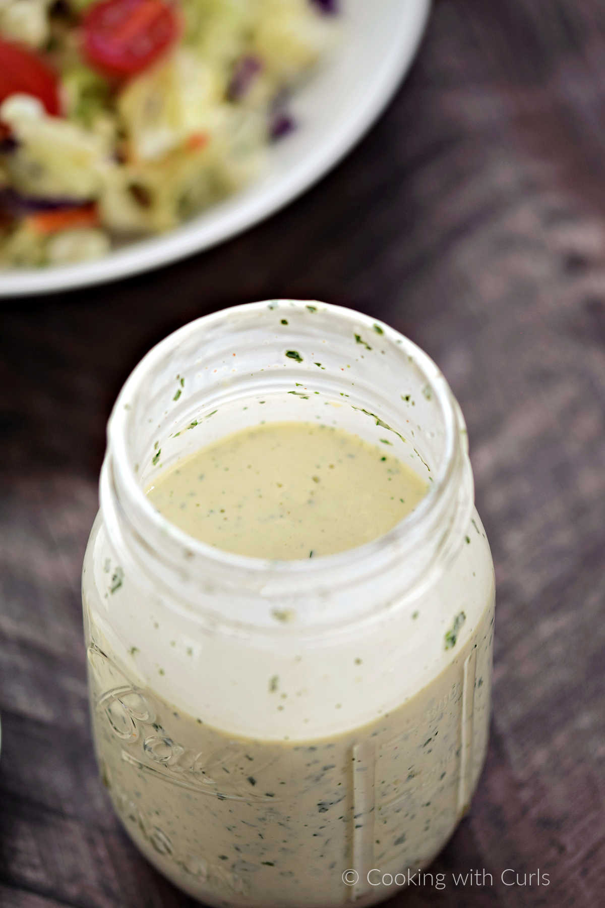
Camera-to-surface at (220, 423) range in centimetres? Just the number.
36.7

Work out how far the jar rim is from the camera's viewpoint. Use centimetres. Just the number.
29.5

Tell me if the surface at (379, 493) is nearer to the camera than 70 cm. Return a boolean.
true

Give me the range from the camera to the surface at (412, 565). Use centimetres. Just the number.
30.8

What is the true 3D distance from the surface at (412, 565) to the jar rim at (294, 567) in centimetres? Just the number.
2.6

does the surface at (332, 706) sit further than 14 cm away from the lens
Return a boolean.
true

